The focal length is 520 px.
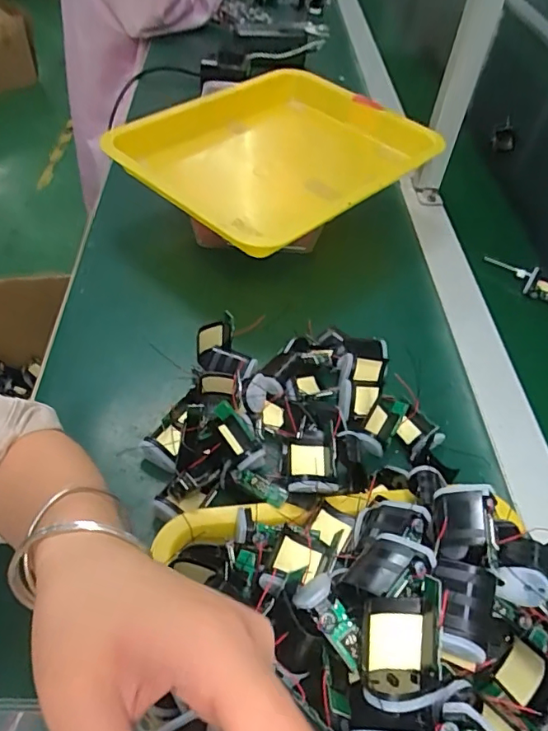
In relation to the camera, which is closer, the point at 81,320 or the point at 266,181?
the point at 81,320

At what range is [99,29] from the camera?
98.5 centimetres

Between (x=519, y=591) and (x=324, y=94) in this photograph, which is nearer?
(x=519, y=591)

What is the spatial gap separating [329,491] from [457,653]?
0.132 m

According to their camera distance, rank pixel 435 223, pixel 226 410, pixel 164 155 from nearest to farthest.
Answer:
pixel 226 410 < pixel 164 155 < pixel 435 223

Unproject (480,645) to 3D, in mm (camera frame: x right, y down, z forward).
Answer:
(98, 133, 238)

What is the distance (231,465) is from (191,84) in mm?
754

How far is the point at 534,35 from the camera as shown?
44.81 inches

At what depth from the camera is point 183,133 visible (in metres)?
0.614

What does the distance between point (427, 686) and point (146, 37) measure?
1120 mm

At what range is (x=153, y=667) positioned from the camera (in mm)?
131

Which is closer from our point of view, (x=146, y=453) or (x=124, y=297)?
(x=146, y=453)

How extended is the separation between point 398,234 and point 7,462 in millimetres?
508

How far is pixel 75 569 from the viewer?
166 millimetres

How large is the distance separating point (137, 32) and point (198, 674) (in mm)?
1128

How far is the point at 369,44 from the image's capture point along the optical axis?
43.09 inches

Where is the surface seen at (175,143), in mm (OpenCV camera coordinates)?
(-111, -246, 606)

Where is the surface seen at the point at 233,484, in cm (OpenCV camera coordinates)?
(-2.9, 8.7, 37.0)

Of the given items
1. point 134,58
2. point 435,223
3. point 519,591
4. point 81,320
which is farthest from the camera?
point 134,58

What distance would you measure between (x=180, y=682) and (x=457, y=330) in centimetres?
51.8

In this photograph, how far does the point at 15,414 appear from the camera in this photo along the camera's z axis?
310 millimetres

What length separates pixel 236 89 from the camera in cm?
70.6

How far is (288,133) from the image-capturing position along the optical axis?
2.184 feet
